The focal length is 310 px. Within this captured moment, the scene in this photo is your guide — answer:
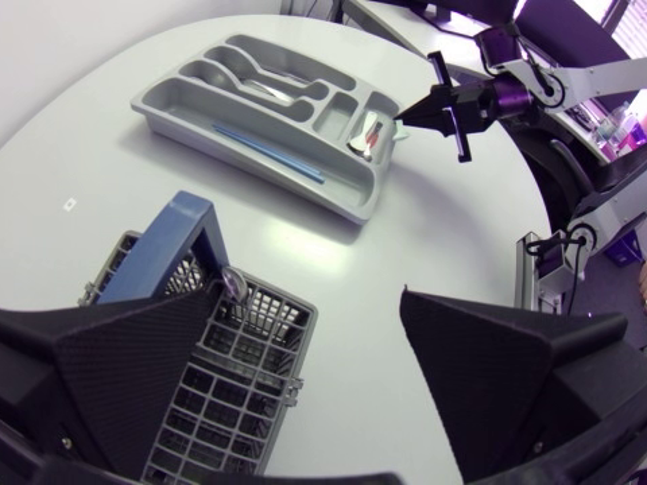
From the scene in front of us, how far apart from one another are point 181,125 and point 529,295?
520 millimetres

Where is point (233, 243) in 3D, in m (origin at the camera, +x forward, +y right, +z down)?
(0.334, -0.101, 0.001)

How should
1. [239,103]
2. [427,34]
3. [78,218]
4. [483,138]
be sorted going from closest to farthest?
1. [78,218]
2. [239,103]
3. [483,138]
4. [427,34]

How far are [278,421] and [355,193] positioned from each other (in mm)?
311

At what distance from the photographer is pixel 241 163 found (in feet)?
1.195

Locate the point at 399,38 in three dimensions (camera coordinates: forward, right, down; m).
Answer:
(0.802, 0.258, -0.648)

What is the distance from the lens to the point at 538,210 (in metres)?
0.516

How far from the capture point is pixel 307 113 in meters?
0.422

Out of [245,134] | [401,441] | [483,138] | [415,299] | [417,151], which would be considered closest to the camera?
[415,299]

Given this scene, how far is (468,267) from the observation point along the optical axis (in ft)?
1.308

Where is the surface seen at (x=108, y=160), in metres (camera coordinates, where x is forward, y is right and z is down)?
(0.339, -0.300, -0.110)

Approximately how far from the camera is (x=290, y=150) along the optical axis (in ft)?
1.340

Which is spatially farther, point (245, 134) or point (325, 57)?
point (325, 57)

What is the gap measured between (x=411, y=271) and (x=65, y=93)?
682 millimetres

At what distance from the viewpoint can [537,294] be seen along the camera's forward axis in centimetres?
35.7

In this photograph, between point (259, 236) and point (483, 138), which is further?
point (483, 138)

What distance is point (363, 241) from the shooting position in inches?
14.82

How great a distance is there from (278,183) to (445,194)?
0.869 ft

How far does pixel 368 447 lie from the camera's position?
26.1 cm

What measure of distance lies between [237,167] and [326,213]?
13.2cm

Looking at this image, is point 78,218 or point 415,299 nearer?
point 415,299

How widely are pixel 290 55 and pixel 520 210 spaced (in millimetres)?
523

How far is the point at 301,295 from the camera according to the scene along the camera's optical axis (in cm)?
32.5
